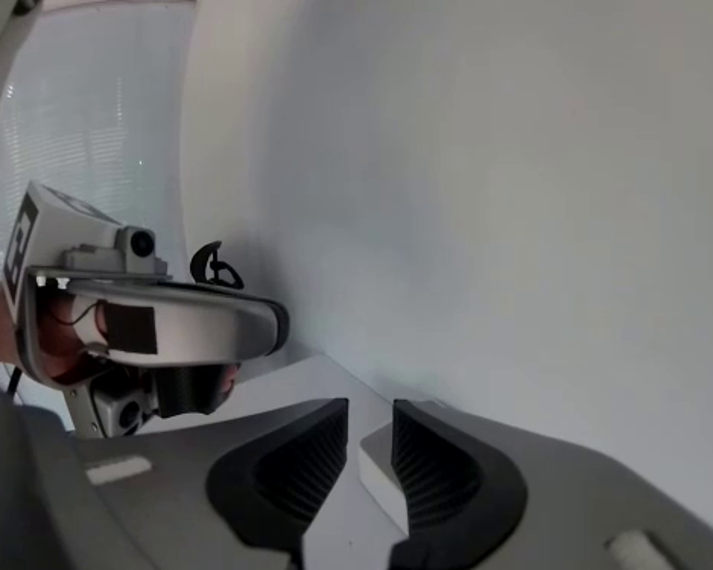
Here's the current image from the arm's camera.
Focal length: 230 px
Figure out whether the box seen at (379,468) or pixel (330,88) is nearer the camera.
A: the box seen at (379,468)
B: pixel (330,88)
A

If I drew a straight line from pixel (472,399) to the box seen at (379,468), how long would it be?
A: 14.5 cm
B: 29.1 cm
A

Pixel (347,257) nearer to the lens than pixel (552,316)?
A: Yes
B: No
B

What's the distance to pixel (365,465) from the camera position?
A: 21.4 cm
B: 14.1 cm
A

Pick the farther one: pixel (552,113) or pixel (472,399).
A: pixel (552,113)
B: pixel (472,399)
B

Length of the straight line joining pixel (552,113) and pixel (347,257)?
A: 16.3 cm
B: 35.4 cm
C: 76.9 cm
B

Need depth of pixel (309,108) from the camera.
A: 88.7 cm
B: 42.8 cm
B

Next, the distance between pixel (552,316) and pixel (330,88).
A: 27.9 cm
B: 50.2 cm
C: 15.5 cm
B

